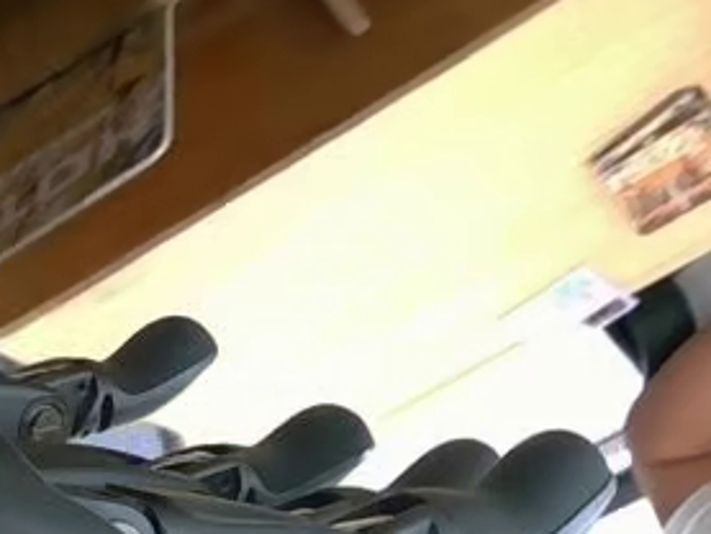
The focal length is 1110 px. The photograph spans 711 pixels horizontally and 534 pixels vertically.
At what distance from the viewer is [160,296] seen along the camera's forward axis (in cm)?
48.1

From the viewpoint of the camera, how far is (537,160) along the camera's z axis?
499 millimetres

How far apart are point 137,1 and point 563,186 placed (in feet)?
1.21

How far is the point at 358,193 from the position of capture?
1.539ft

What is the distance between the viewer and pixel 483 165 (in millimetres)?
487

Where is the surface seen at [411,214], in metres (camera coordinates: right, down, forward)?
(0.025, -0.024, 0.500)

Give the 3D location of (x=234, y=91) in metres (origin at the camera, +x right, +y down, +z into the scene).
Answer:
(-0.022, -0.033, 0.202)

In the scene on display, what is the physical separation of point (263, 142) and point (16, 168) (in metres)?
0.04

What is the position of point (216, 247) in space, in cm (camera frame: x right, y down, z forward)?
(-5.9, -0.8, 46.6)

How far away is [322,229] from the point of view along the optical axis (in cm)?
48.3

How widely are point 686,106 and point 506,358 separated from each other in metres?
0.23

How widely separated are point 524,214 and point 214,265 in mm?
157

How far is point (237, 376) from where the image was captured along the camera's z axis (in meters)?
0.57

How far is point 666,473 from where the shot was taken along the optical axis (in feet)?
3.02

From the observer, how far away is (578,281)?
24.53 inches

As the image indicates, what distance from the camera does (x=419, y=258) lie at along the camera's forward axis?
536mm
